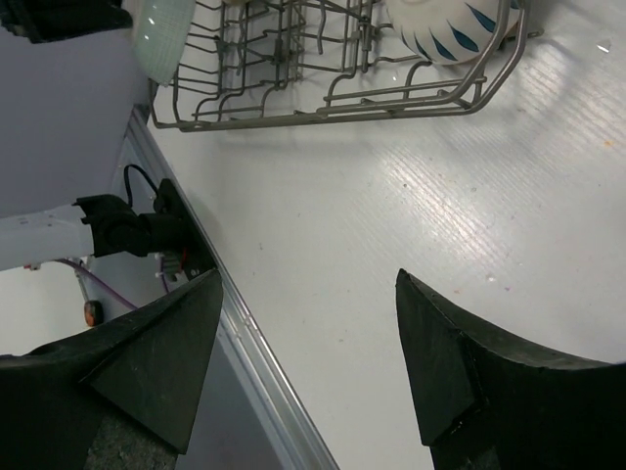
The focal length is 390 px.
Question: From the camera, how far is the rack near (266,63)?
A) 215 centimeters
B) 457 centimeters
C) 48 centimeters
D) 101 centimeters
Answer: C) 48 centimeters

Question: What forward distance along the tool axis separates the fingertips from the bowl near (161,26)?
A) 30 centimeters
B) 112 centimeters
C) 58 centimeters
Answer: A) 30 centimeters

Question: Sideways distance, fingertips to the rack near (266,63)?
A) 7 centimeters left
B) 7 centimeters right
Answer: A) 7 centimeters left

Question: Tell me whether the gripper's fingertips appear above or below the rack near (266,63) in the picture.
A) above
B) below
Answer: B) below

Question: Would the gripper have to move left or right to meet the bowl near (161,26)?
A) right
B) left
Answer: B) left

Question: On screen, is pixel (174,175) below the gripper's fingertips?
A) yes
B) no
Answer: B) no

